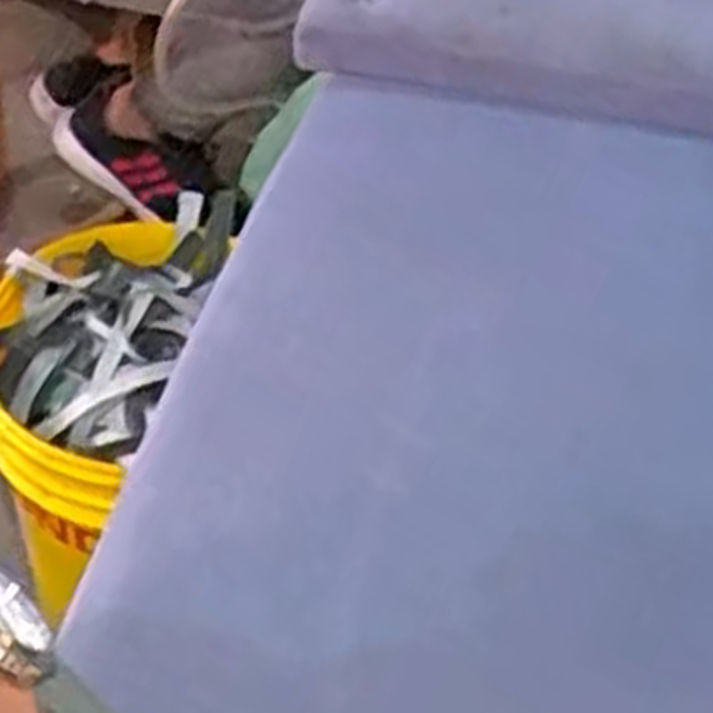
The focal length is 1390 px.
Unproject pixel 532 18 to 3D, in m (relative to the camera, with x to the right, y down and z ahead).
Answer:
(0.126, -0.242, 0.989)

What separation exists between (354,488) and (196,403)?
0.10 m

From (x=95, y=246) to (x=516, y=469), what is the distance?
29.78 inches

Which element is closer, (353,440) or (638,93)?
(353,440)

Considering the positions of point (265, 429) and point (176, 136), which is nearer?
point (265, 429)

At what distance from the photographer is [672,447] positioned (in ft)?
2.62

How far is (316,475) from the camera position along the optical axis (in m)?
0.73

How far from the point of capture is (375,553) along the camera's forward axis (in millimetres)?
702

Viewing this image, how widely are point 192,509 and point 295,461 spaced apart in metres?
0.06

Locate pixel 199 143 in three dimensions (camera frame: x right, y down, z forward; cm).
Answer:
(-17.7, -24.1, 156.1)

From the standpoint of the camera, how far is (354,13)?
1006mm

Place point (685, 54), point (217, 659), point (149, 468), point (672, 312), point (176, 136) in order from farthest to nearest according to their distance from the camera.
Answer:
point (176, 136) > point (685, 54) > point (672, 312) > point (149, 468) > point (217, 659)

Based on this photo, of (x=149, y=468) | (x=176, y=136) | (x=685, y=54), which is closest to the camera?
(x=149, y=468)

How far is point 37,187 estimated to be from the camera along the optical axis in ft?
6.75

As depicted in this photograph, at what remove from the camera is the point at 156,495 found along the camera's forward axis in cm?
70.8

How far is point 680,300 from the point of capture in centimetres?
88.7

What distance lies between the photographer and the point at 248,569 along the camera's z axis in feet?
2.27

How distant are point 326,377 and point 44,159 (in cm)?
134.9

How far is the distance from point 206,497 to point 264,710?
0.401 feet

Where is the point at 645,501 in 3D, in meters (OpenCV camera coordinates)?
(0.155, 0.077, 0.756)

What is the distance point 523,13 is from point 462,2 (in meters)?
0.04

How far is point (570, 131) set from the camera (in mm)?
958

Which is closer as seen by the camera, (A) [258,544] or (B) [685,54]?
(A) [258,544]
